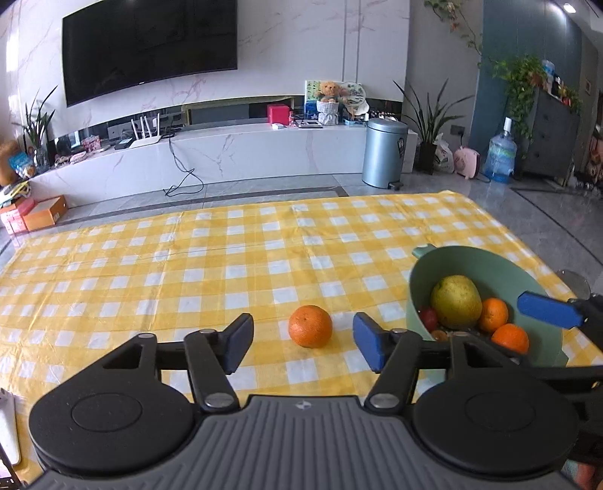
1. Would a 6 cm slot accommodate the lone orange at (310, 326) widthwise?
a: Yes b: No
a: Yes
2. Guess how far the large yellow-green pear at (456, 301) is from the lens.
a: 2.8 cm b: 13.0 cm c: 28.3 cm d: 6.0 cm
c: 28.3 cm
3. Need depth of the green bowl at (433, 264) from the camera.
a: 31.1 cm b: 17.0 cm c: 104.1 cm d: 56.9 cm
a: 31.1 cm
